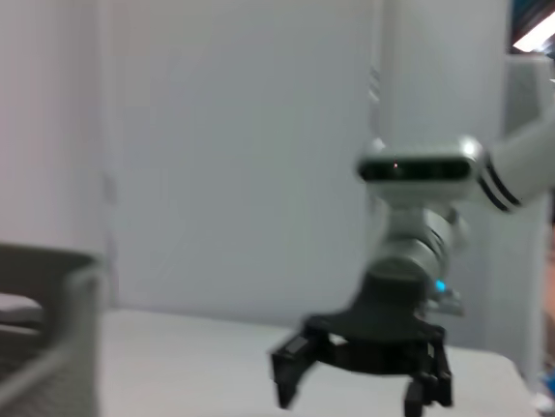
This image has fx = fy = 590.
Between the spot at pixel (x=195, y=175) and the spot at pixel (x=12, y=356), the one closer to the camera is the spot at pixel (x=12, y=356).
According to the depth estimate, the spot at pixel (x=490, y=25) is 809 millimeters from the camera.
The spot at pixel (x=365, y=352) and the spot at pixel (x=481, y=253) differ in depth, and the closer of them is the spot at pixel (x=365, y=352).
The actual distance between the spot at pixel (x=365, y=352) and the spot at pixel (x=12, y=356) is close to 253 millimeters.
